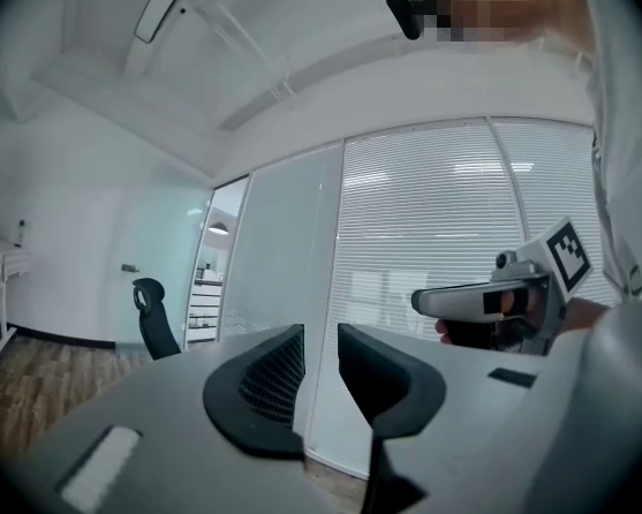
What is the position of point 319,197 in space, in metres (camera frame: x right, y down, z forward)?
(-0.008, -0.436, 1.232)

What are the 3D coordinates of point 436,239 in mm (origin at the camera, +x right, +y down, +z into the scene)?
(607, -85, 822)

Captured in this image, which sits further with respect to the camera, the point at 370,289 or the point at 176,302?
the point at 176,302

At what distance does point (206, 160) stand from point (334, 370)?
3016 mm

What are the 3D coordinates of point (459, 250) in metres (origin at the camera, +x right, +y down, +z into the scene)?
(0.700, -0.020, 0.755)

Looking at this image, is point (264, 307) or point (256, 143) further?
point (256, 143)

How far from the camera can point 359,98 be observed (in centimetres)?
119.8

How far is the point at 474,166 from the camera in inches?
29.27

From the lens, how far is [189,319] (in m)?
2.226

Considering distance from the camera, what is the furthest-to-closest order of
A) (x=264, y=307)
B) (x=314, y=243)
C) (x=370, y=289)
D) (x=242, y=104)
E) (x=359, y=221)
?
1. (x=242, y=104)
2. (x=264, y=307)
3. (x=314, y=243)
4. (x=359, y=221)
5. (x=370, y=289)

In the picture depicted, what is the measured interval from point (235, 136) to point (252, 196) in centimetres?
157.6

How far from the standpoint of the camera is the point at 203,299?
2.430m

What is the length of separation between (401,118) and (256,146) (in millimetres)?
1663

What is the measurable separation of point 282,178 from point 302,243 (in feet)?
2.352

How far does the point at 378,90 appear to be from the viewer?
111.0 cm

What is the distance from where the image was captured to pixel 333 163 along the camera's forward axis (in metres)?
1.235

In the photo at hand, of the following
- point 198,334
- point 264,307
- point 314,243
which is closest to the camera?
point 314,243

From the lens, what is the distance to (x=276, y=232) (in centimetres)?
138.9

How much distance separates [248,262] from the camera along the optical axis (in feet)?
4.918

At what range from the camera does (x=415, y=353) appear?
0.238ft

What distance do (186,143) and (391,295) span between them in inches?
119.84

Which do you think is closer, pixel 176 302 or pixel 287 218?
pixel 287 218

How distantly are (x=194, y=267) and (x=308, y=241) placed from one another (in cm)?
191.7
